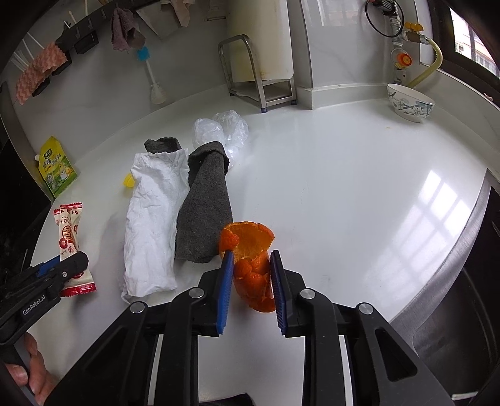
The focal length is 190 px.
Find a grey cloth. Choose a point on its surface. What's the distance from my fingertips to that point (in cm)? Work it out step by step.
Where the fingertips would meet: at (252, 265), depth ~ 12.9 cm
Grey cloth: at (205, 212), depth ~ 15.4 cm
Ahead = object depth - fingertip depth = 15.4 - 12.9 = 2.5 cm
Right of the fingertips ~ -3.8 cm
Down from the fingertips ~ -3.7 cm
Distance = sqrt(ahead**2 + right**2 + down**2) = sqrt(2.5**2 + (-3.8)**2 + (-3.7)**2) = 5.9 cm
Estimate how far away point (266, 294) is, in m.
0.104
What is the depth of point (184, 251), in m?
0.140
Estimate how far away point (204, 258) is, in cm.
14.0
